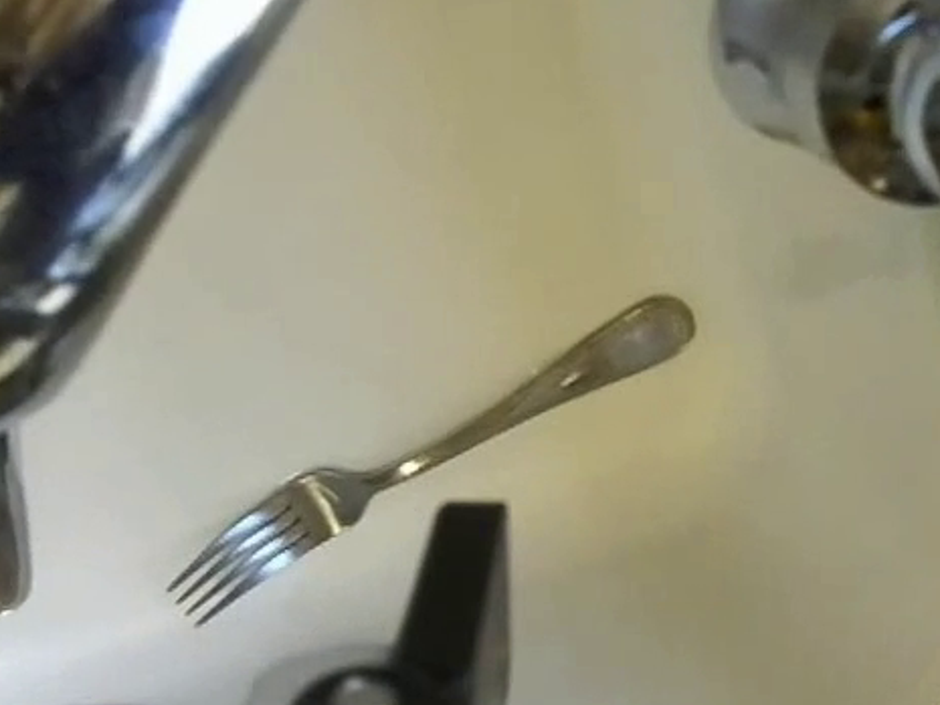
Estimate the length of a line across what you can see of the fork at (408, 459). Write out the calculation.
Actual size ≈ 22.1 cm
Edges: (170, 595), (685, 302)
Apparent size = √((685 − 170)² + (595 − 302)²) = 593 px
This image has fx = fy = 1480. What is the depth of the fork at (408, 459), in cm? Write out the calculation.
Depth = focal length × actual size / apparent size = 1480 × 22.1 / 593 = 55.2 cm
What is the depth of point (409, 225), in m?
0.522
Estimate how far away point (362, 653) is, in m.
0.567
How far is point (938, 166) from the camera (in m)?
0.155
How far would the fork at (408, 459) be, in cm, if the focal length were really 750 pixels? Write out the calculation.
Depth = focal length × actual size / apparent size = 750 × 22.1 / 593 = 28.0 cm
